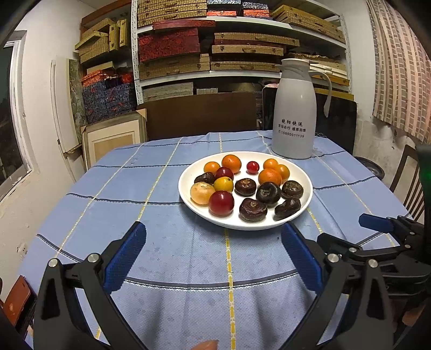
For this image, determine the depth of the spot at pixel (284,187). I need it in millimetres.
about 283mm

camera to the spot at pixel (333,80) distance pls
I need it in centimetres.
about 96.3cm

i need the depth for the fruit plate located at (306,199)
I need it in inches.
about 9.7in

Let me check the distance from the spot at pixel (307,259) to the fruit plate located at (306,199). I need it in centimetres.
about 20.6cm

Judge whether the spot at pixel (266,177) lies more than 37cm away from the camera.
no

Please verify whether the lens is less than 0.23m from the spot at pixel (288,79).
no

